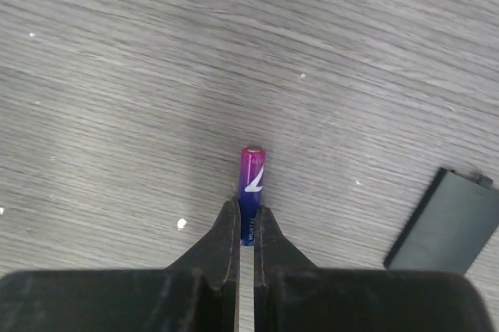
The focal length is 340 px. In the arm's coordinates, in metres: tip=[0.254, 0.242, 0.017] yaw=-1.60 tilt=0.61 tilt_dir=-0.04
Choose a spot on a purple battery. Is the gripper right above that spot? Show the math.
Purple battery: pixel (251, 169)
Going straight down, the gripper lands at: (248, 214)
Error right in the image ≈ 0.001 m
Error up in the image ≈ 0.022 m
Image right, in the arm's axes = (cos(yaw), sin(yaw)) = (cos(-1.60), sin(-1.60)) = (-0.029, -1.000)
Image up, in the arm's axes = (-sin(yaw), cos(yaw)) = (1.000, -0.029)
Move = error right × image right + error up × image up = 0.001 × (-0.029, -1.000) + 0.022 × (1.000, -0.029) = (0.022, -0.002) m
Target = tip + move = (0.254, 0.242) + (0.022, -0.002) = (0.276, 0.240) m
Length of the move = √(0.022² + (-0.002)²) = 0.022 m
Lined up (within 0.02 m)? 0.022 ≥ 0.02, so no
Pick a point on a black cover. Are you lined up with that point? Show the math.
Black cover: pixel (450, 221)
Going straight down, the gripper lands at: (248, 214)
Error right in the image ≈ 0.092 m
Error up in the image ≈ -0.004 m
Image right, in the arm's axes = (cos(yaw), sin(yaw)) = (cos(-1.60), sin(-1.60)) = (-0.029, -1.000)
Image up, in the arm's axes = (-sin(yaw), cos(yaw)) = (1.000, -0.029)
Move = error right × image right + error up × image up = 0.092 × (-0.029, -1.000) + (-0.004) × (1.000, -0.029) = (-0.007, -0.092) m
Target = tip + move = (0.254, 0.242) + (-0.007, -0.092) = (0.247, 0.150) m
Length of the move = √((-0.007)² + (-0.092)²) = 0.092 m
Lined up (within 0.02 m)? 0.092 ≥ 0.02, so no
